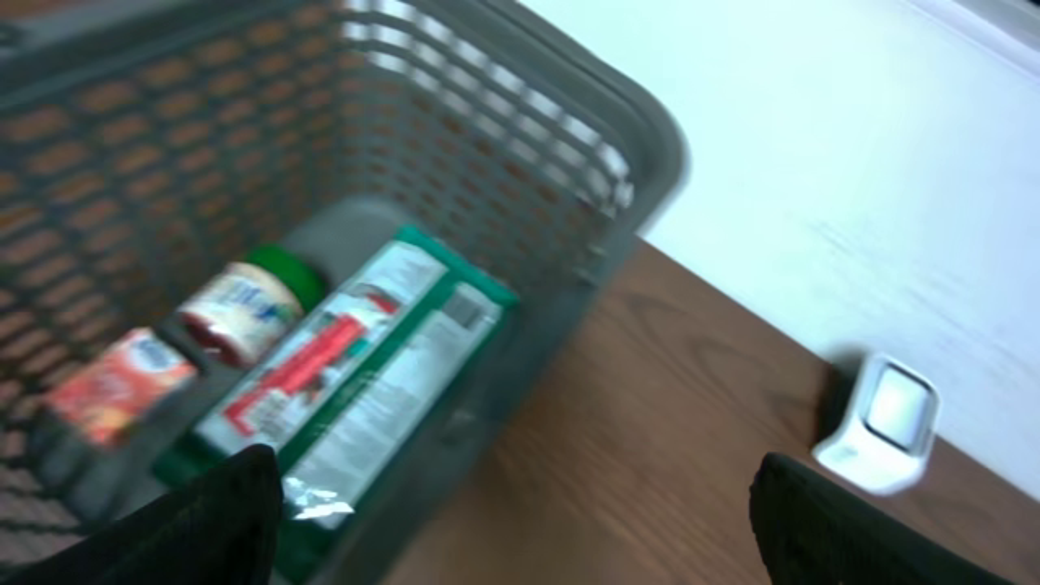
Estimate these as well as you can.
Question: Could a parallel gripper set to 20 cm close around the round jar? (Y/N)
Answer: Y

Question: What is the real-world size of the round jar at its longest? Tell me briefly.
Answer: I'd guess 9.5 cm.

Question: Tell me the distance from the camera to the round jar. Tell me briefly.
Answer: 39.7 cm, roughly.

